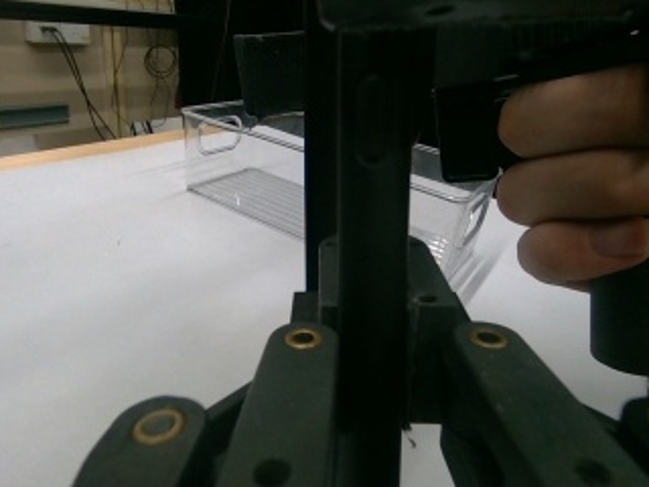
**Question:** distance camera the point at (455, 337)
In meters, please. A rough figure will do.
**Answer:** It's roughly 0.07 m from the lens.

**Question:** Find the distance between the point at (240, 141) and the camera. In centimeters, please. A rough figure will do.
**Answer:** 35 cm, roughly.

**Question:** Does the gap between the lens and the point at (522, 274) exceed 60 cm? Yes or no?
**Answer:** no

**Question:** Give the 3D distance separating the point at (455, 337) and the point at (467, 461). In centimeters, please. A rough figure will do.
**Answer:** About 2 cm, straight-line.

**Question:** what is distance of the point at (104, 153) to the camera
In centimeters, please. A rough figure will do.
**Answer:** 47 cm from the camera.

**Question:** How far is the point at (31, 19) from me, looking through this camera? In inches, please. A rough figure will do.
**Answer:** About 38 in.

